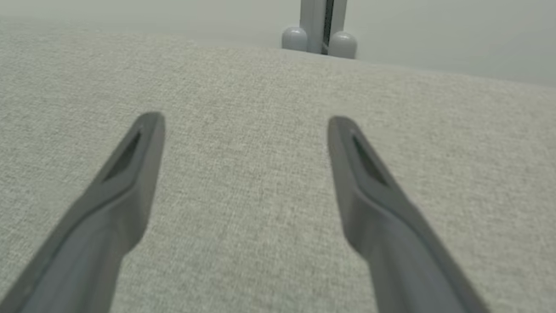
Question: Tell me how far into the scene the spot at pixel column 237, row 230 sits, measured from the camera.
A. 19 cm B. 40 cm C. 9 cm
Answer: A.

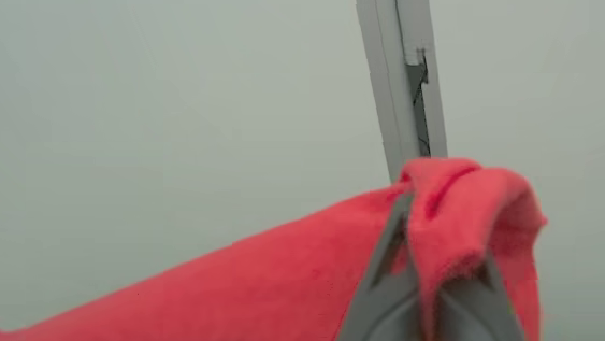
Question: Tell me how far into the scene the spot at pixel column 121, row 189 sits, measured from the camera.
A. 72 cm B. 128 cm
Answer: A.

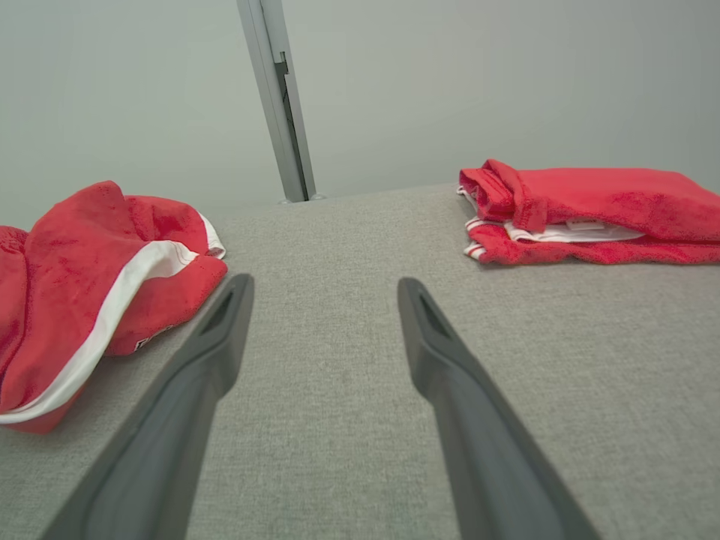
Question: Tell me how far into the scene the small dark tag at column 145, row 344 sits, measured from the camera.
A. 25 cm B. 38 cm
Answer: A.

